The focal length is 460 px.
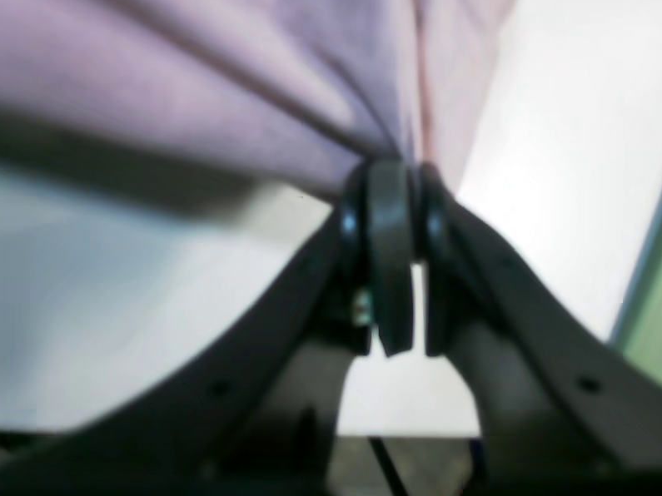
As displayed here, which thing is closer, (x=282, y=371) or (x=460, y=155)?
(x=282, y=371)

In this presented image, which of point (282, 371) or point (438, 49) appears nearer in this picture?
point (282, 371)

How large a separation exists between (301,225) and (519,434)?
0.359 feet

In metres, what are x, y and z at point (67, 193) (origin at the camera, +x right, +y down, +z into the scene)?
(-0.075, -0.016, 0.147)

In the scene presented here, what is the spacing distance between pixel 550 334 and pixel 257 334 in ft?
0.143

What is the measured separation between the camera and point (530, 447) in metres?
0.063

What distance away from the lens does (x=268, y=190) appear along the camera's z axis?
154mm

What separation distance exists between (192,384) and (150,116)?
9.9cm

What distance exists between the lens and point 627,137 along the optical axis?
181 mm

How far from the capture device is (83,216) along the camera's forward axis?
0.489 feet

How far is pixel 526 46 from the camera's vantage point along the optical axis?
6.41 inches

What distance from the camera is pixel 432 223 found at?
0.309 ft

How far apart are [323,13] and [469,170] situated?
0.251 feet

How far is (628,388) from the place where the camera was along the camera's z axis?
0.176 feet

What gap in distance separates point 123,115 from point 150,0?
0.032 metres

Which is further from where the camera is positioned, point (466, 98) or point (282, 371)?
point (466, 98)

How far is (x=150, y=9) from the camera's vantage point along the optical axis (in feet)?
0.429

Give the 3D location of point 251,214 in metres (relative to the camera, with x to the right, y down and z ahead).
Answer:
(-0.025, -0.011, 0.158)

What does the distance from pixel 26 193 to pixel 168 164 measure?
0.039 m

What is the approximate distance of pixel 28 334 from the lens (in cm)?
15.6

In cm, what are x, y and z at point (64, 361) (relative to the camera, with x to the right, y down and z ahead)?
(-8.1, 3.5, 16.0)
